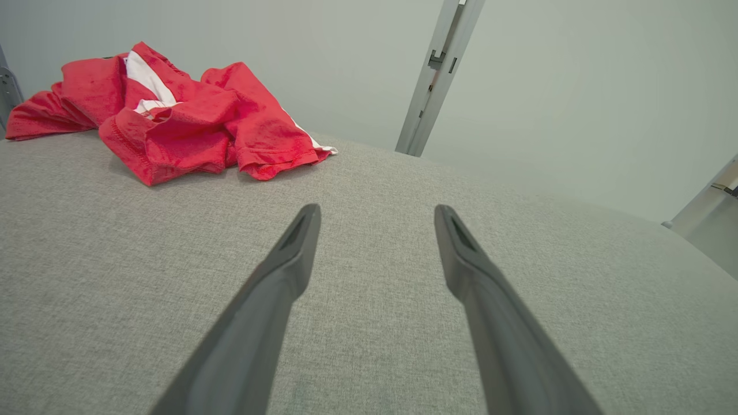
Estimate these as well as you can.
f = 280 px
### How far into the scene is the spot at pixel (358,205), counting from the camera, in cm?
29.6 cm

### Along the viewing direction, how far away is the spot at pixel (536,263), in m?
0.294 m

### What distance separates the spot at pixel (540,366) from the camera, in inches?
2.1 in

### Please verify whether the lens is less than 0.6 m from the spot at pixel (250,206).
Yep

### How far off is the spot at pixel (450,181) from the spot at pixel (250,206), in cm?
27.3 cm

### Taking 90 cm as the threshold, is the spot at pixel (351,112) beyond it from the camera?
Nope

